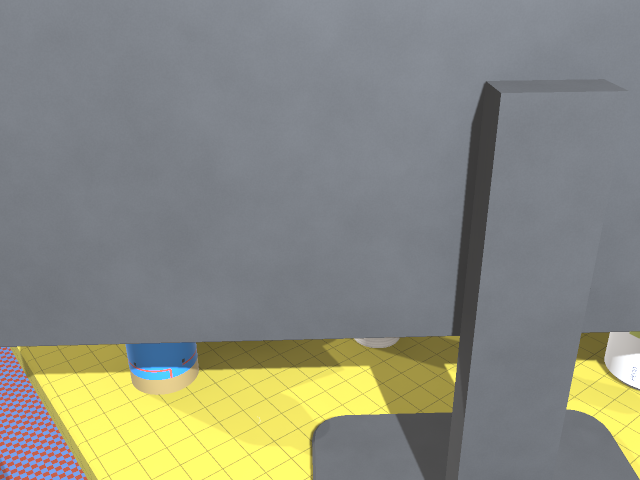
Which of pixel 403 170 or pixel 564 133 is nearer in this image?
pixel 564 133

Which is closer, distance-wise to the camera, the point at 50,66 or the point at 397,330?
the point at 50,66

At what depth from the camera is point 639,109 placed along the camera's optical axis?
30.4 centimetres

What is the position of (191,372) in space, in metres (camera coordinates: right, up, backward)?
(-0.108, -0.111, -0.539)

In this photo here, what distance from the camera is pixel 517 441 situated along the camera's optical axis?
356mm

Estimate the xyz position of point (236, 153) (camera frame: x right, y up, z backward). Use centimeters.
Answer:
(-4.0, 4.2, -30.8)

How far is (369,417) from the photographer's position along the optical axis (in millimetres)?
487

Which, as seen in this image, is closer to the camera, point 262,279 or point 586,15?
point 586,15

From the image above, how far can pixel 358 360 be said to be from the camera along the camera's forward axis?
0.569 meters

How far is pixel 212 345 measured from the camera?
592mm

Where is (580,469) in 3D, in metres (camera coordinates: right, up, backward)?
(0.178, -0.157, -0.438)

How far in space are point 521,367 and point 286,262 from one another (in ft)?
0.441

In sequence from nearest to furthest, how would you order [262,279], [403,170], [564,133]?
[564,133] < [403,170] < [262,279]

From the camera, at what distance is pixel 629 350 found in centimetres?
51.7

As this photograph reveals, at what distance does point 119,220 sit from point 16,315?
0.271 ft

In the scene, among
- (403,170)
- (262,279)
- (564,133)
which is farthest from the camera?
(262,279)

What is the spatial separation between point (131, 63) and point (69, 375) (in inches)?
13.97

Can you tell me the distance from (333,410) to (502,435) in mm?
182

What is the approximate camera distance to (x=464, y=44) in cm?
28.9

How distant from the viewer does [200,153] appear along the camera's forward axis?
30.7cm

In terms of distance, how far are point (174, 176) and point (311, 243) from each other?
3.00 inches

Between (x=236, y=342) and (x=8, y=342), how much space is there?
0.266 m

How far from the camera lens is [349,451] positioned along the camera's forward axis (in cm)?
45.5
